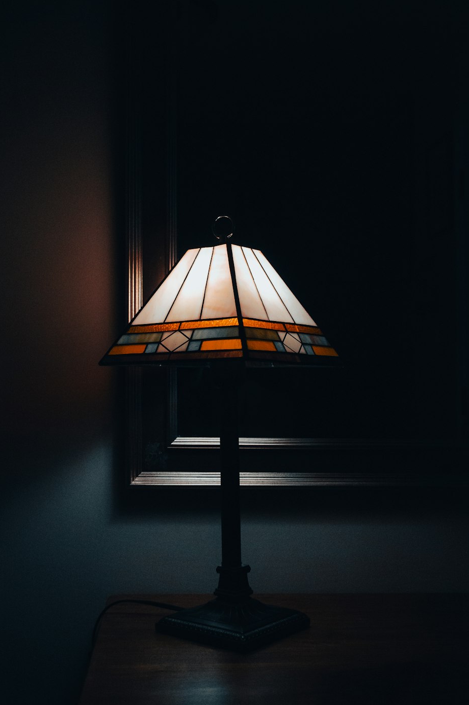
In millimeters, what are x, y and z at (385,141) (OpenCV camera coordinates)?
(305, -427, 1128)

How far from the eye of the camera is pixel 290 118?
1130 mm

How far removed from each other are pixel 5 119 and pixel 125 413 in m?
0.61

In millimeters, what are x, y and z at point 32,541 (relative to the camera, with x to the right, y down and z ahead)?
(-380, 356, 1035)

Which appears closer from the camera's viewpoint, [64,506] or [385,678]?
[385,678]

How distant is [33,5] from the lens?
1105 millimetres

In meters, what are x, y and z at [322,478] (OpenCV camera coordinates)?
(0.17, 0.25, 1.08)

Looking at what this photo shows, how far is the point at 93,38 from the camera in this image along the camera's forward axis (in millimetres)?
1133

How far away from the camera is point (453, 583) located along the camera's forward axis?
3.54 ft

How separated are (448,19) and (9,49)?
0.88 meters

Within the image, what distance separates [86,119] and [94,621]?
38.8 inches

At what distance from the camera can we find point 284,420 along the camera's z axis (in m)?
1.09

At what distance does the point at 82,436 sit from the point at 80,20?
838 mm

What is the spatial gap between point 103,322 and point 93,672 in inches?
24.3

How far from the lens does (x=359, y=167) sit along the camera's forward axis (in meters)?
1.13

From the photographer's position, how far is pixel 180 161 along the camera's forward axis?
113 centimetres

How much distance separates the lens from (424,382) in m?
1.10

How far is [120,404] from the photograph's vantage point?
3.63 feet

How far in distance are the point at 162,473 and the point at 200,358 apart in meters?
0.45

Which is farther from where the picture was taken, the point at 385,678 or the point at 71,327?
the point at 71,327

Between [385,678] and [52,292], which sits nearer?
[385,678]
